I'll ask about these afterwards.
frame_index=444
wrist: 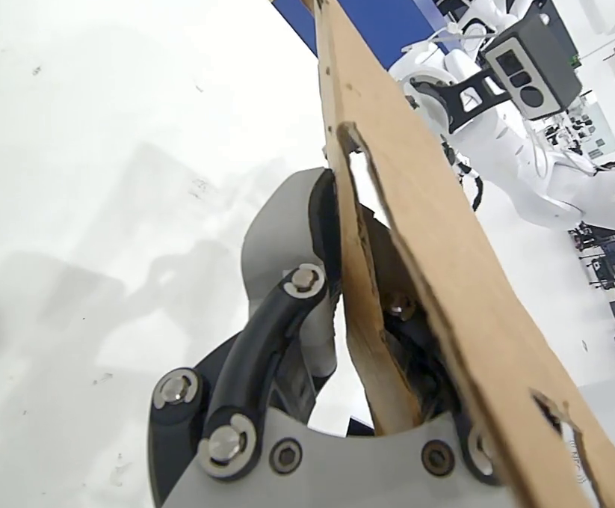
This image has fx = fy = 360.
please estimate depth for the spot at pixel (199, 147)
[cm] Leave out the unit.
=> 40.1
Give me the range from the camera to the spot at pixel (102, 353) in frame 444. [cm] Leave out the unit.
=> 28.9
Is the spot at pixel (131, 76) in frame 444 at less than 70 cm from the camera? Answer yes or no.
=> Yes.
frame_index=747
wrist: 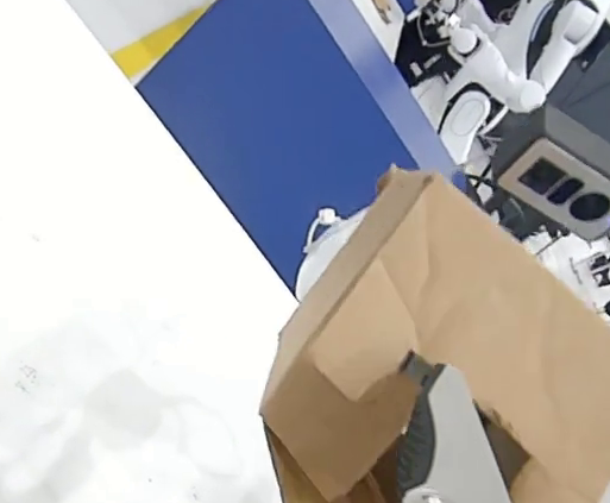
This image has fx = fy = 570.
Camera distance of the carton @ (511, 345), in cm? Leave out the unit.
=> 16.8
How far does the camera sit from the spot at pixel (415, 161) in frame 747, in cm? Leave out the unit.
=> 113.5
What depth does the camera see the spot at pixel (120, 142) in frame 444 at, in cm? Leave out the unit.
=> 34.4
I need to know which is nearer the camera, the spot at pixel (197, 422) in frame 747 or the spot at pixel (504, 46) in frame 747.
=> spot at pixel (197, 422) in frame 747
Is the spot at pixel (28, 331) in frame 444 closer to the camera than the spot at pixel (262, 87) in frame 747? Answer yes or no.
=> Yes.
